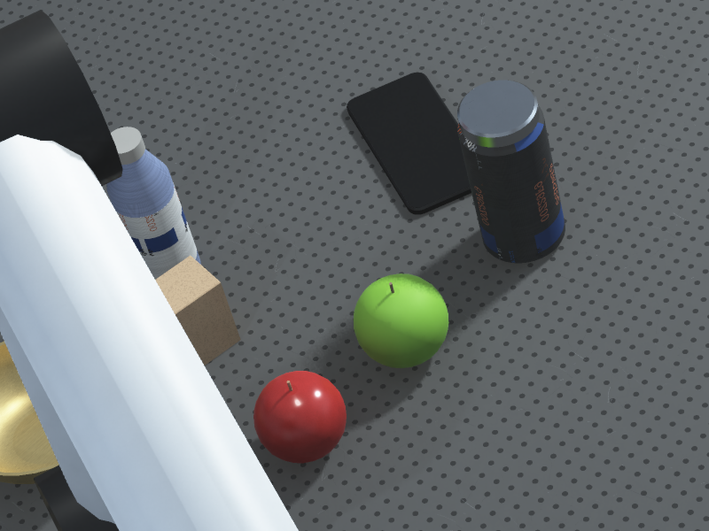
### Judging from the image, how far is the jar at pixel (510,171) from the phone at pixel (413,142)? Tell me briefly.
Around 0.7 feet.

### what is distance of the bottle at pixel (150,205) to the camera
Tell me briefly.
Estimated at 6.9 feet.

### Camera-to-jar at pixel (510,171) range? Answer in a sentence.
The depth is 6.6 feet.

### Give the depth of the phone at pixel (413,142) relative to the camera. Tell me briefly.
Somewhere near 7.3 feet.

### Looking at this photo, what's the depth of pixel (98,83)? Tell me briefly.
Approximately 7.7 feet.

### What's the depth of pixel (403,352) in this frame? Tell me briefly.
Roughly 6.6 feet.

